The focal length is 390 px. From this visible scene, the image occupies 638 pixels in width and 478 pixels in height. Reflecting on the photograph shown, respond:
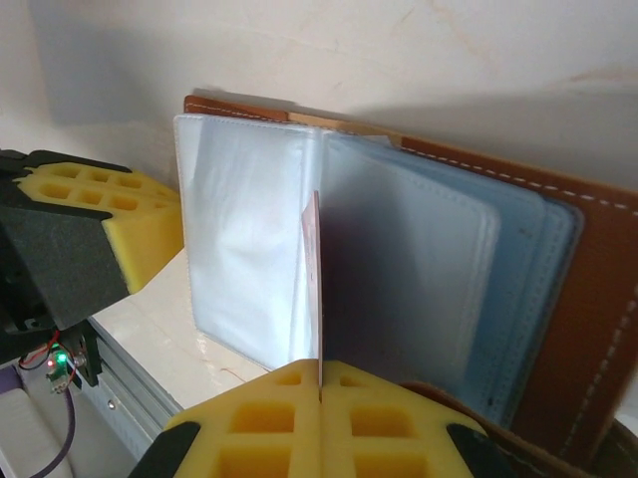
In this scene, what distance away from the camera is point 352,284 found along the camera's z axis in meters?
0.11

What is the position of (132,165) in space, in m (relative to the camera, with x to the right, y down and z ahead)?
(-0.098, -0.039, 0.206)

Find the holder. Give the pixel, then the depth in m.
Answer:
(587, 300), 0.081 m

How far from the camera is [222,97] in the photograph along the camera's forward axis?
0.473 ft

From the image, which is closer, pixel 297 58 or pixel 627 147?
pixel 627 147

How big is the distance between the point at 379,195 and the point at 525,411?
6.4 cm

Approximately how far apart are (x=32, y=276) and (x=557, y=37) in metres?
0.17

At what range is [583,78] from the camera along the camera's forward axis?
0.07m

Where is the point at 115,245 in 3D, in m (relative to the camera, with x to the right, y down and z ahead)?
(-0.076, 0.002, 0.147)

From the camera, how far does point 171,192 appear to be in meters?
0.17

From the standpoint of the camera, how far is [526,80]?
0.266 ft

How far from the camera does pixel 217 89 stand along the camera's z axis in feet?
0.47

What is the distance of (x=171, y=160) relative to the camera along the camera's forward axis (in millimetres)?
179

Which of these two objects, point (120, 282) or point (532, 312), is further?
point (120, 282)

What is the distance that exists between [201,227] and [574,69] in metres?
0.13

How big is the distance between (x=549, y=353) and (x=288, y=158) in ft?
0.29

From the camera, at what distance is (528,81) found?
0.265 ft

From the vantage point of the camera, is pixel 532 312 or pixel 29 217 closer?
pixel 532 312
